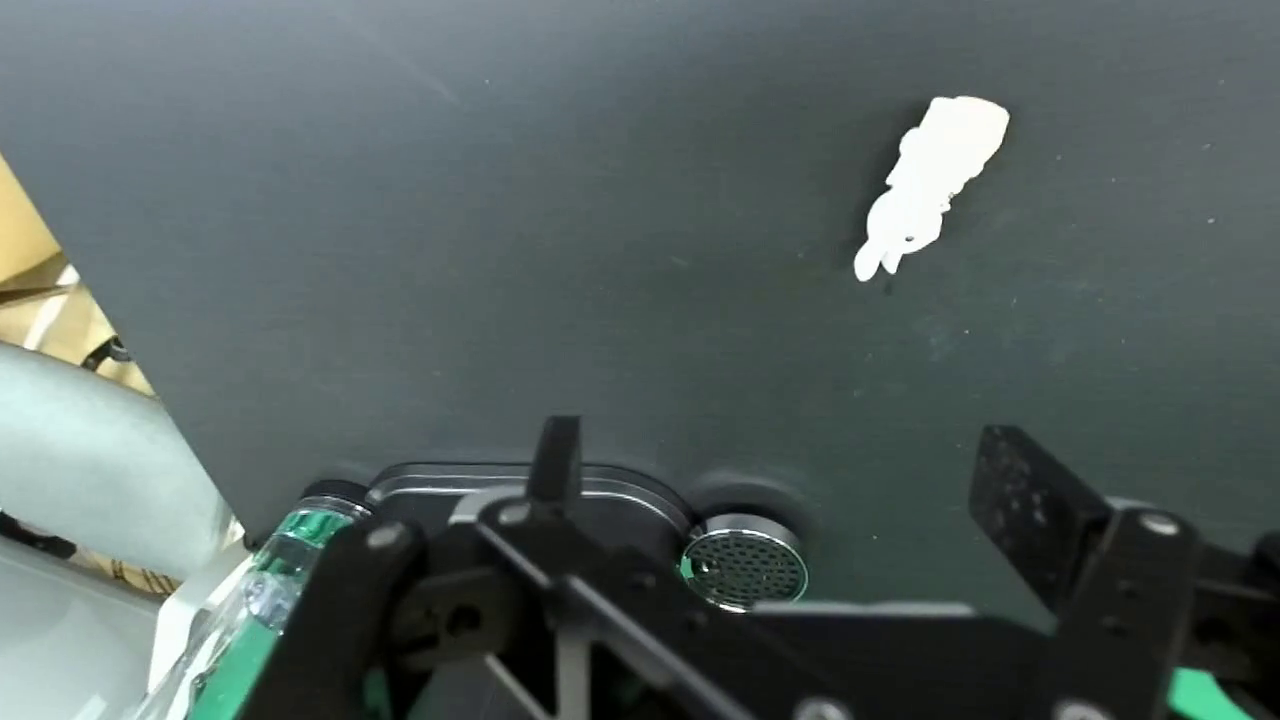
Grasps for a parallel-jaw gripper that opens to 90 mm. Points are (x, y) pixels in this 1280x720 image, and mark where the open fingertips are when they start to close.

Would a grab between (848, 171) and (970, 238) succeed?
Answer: Yes

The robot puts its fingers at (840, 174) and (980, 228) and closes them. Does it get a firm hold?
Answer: Yes

